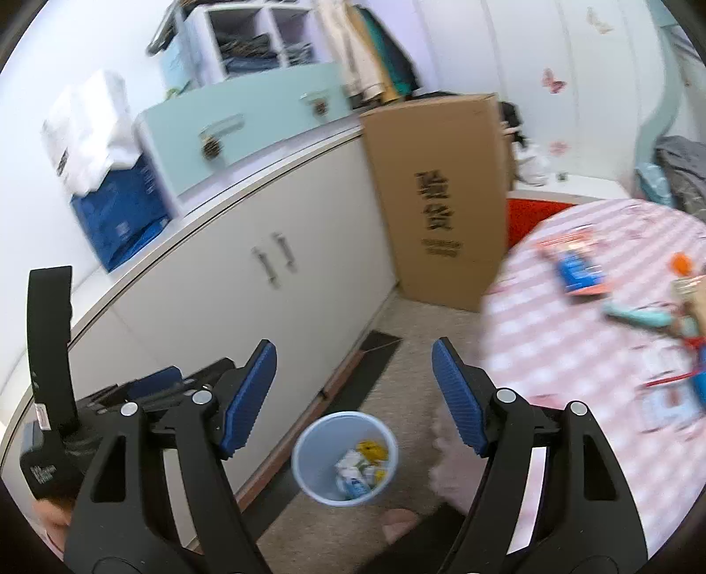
What distance separates the wrappers at x=359, y=468 from the camera?
1: 1082 millimeters
2: 644 millimeters
2
Distance of the pink checked cloth at x=552, y=335 from the lens?
1: 257 millimeters
2: 157 millimeters
2
distance from camera to the bin at x=309, y=442?
1: 928 millimeters
2: 2361 millimeters
3: 581 millimeters
4: 1480 millimeters
3
